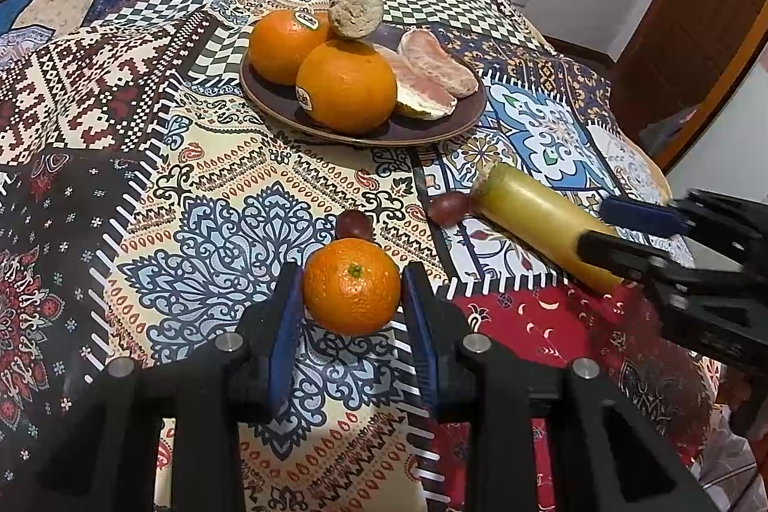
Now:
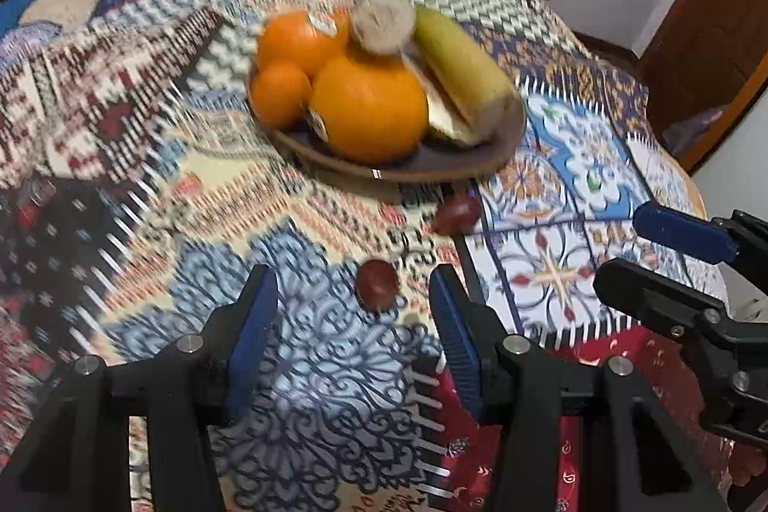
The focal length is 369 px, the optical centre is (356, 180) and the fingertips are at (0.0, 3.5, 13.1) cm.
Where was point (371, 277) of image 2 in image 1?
[349, 222]
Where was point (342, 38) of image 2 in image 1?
[323, 30]
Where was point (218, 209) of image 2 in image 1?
[218, 174]
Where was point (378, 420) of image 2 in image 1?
[358, 343]
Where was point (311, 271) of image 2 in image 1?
[298, 222]
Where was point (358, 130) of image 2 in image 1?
[337, 104]
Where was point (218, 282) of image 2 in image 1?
[219, 229]
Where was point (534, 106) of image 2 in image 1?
[496, 94]
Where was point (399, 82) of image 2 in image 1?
[372, 63]
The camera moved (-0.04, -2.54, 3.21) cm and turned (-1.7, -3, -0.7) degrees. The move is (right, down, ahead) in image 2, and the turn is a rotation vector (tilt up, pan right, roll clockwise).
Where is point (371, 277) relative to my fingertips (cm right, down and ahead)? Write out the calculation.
Match in image 1: (349, 222)
Lens distortion: small
Without the rotation = (349, 222) rotated by (1.7, 3, 0.7) degrees = (368, 211)
Disparity in y = 211 - 277 = -66 px
Pixels from centre = 211 - 180 = 31 px
Depth = (focal length * move down - pixels from centre * move ahead) / disparity = (369 * (-2.54) - 31 * 3.21) / (-66) = (-937.26 - 99.51) / (-66) = -1036.77 / (-66) = 15.7 cm
Right of the camera ≈ 0.7 cm
Down from the camera ≈ 4.3 cm
Offset = (right, down, depth) - fingertips = (0.7, 4.3, 15.7) - (0.0, 3.5, 13.1) = (0.7, 0.8, 2.6) cm
Would closing now pinch that exact spot? no
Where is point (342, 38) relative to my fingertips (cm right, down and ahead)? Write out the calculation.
Match in image 1: (323, 30)
Lens distortion: too large to triangulate
Depth ≈ 20.2 cm
Right of the camera ≈ -0.8 cm
Down from the camera ≈ -8.2 cm
Offset = (right, down, depth) - fingertips = (-0.8, -8.2, 20.2) - (0.0, 3.5, 13.1) = (-0.8, -11.7, 7.1) cm
Would closing now pinch that exact spot? no
